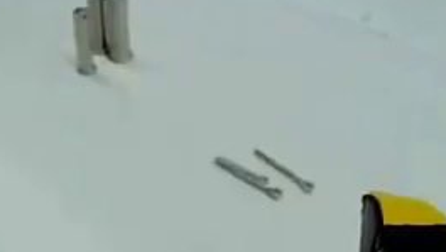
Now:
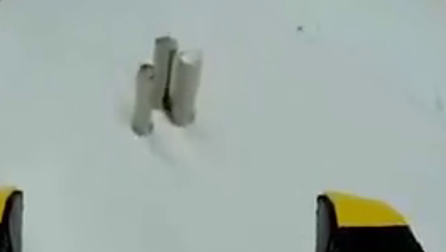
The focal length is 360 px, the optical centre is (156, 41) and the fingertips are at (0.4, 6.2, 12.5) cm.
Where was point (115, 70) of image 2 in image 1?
[58, 33]
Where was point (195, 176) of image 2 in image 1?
[138, 98]
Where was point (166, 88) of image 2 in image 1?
[103, 36]
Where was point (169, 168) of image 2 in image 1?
[114, 95]
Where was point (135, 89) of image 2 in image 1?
[74, 36]
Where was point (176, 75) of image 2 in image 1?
[107, 15]
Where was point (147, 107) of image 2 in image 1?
[88, 51]
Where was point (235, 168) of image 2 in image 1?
[174, 87]
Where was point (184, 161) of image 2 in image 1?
[127, 88]
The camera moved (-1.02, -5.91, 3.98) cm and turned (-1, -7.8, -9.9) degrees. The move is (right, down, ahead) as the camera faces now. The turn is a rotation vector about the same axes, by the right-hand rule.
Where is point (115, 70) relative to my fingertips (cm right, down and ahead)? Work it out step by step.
Match in image 1: (58, 33)
Lens distortion: small
With the camera's turn undone = (58, 33) rotated by (1, 7.8, 9.9) degrees = (112, 15)
Parallax in y = 15 - 70 = -55 px
Pixels from centre = 15 - 41 = -26 px
Depth = (focal length × move down - pixels from centre × move ahead) / parallax = (360 × (-5.91) - (-26) × 3.98) / (-55) = (-2127.6 - (-103.48)) / (-55) = -2024.12 / (-55) = 36.8 cm
Right of the camera = (x - centre x) × depth / focal length = (115 - 156) × 36.8 / 360 = -4.2 cm
Down from the camera = (y - centre y) × depth / focal length = (70 - 41) × 36.8 / 360 = 3.0 cm
From the fingertips = (right, down, depth) - fingertips = (-4.2, 3.0, 36.8) - (0.4, 6.2, 12.5) = (-4.6, -3.2, 24.3) cm
Is that point where the fingertips would close? no
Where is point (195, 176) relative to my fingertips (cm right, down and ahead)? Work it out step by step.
Match in image 1: (138, 98)
Lens distortion: too large to triangulate
Estimated depth ≈ 25.5 cm
Right of the camera ≈ 2.9 cm
Down from the camera ≈ 10.1 cm
From the fingertips = (right, down, depth) - fingertips = (2.9, 10.1, 25.5) - (0.4, 6.2, 12.5) = (2.5, 3.9, 13.0) cm
Is that point where the fingertips would close? no
